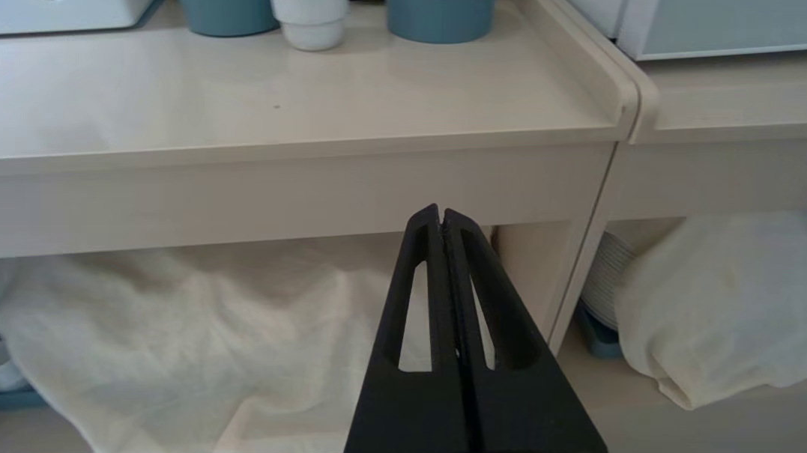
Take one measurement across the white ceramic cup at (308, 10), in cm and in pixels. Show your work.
Real span ~ 7.3 cm
Edge pixels: (272, 10), (348, 10)
Apparent span = 348 - 272 = 76 px
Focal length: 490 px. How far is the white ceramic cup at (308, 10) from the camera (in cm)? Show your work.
Depth = focal length * real span / apparent span = 490 * 7.3 / 76 = 47.1 cm
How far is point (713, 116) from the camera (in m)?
0.40
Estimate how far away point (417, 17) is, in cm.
49.4
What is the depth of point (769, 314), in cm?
71.6
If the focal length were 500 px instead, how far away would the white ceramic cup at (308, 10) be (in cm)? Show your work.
Depth = focal length * real span / apparent span = 500 * 7.3 / 76 = 48.0 cm
